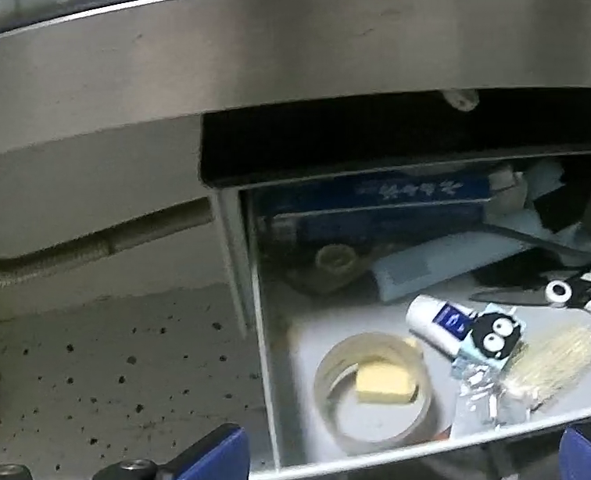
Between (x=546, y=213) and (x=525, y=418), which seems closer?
(x=525, y=418)

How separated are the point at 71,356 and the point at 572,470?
1.09 m

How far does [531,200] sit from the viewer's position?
534mm

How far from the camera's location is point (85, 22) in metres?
0.26

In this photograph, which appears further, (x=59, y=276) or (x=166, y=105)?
(x=59, y=276)

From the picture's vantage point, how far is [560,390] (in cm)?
43.6

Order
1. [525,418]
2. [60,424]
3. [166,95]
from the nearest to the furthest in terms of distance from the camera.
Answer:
[166,95] < [525,418] < [60,424]

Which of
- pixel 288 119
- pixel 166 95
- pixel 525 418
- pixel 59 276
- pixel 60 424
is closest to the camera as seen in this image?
pixel 166 95

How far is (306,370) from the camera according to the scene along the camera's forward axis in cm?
48.6

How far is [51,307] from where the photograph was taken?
1.15 meters

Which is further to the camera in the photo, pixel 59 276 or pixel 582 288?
pixel 59 276

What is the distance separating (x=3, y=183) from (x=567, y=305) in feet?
2.90

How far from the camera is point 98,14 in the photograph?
263mm

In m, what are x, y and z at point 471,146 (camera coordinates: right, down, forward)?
(0.138, -0.076, 0.447)

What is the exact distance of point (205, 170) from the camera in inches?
17.66

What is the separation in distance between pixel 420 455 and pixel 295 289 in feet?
0.85

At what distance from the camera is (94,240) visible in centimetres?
76.8

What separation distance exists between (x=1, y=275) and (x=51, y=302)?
456mm

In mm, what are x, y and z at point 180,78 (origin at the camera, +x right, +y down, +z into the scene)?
(-63, -84, 296)

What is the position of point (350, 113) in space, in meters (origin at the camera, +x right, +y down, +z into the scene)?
(0.044, -0.106, 0.480)

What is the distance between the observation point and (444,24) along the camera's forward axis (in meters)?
0.29

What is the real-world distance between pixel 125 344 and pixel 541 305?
0.81m

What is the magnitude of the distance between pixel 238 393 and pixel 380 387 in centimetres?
57.9
